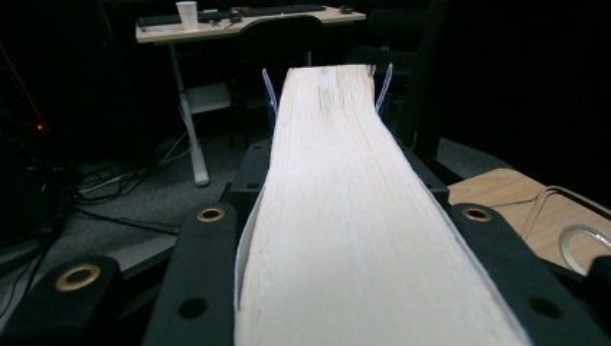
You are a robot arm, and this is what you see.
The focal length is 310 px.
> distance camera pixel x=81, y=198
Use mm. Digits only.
1519
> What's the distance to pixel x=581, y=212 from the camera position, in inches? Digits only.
16.8
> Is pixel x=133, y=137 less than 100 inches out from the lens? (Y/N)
Y.
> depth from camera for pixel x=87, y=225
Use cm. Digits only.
138.1
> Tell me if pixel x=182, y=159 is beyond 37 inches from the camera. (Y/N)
Y.
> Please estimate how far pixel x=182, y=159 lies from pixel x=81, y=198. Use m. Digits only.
0.530
